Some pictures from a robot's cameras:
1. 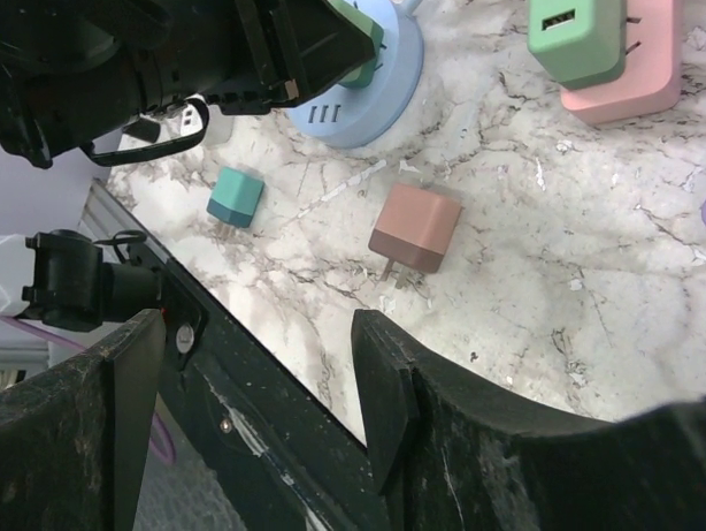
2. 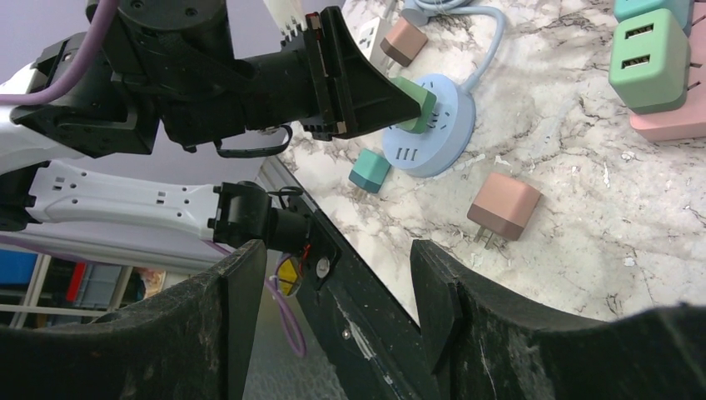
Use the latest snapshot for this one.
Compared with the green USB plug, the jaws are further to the left in the image.
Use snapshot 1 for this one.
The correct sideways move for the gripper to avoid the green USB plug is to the left.
